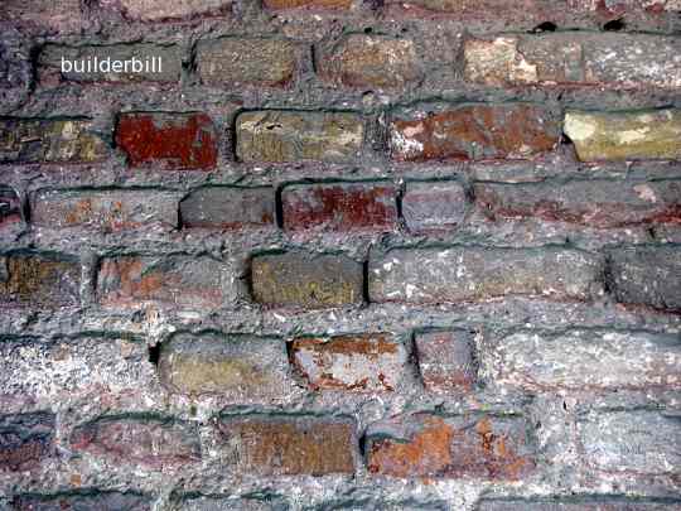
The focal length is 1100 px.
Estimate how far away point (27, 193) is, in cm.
106.3
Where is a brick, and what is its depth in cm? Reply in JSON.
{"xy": [482, 275], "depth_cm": 104.2}
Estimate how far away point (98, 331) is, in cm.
105.0
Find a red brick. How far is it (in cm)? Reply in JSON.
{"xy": [450, 448], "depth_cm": 103.1}
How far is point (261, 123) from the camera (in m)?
1.063
